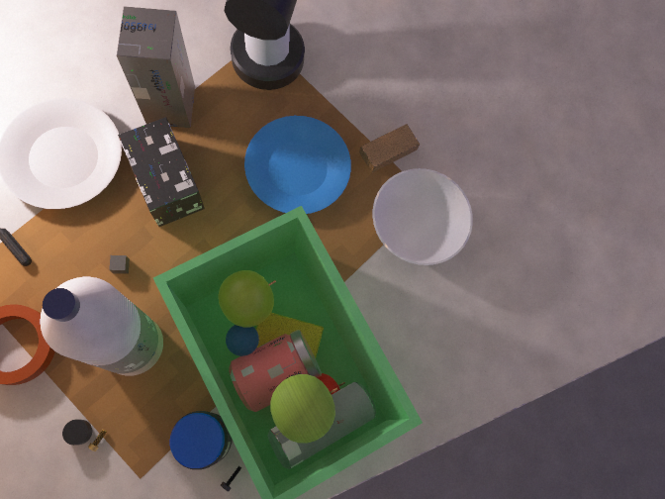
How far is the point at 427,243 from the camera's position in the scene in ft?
3.201

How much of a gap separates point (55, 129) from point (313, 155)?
394 mm

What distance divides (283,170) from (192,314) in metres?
0.258

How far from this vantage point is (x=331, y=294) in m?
0.836

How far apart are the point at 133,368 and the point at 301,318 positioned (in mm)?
242

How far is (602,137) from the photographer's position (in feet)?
3.460

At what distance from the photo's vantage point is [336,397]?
81.1cm

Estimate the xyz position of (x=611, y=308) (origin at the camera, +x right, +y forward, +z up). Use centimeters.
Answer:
(42.8, 97.6, -9.1)

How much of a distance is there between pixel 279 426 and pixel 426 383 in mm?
274

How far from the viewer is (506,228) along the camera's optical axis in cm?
99.8

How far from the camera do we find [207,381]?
73.4 cm

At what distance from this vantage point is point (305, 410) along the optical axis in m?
0.717

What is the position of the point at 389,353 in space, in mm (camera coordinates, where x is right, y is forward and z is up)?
(83, 930, -152)

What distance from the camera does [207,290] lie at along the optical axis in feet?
2.946

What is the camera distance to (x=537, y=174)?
1027 millimetres

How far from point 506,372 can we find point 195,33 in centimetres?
72.6

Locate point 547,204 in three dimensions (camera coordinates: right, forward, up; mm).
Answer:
(343, 1014, 72)

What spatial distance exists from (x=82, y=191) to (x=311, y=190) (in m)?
0.338
